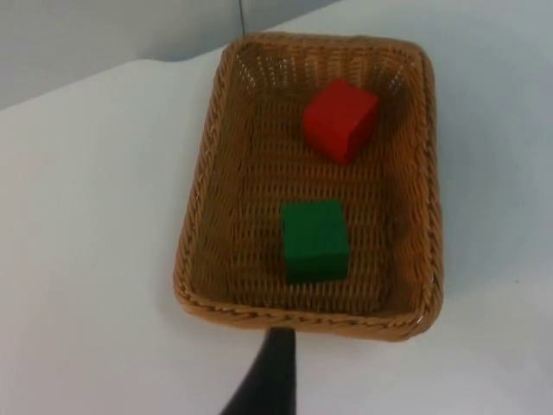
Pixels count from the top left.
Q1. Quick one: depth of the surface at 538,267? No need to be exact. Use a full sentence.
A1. The picture puts the surface at 538,267 at a depth of 45cm.

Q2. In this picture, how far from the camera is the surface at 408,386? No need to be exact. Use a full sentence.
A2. The distance between the lens and the surface at 408,386 is 41cm.

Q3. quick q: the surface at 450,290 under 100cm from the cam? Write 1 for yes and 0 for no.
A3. 1

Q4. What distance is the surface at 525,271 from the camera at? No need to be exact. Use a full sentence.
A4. From where the picture was taken, the surface at 525,271 is about 45cm away.

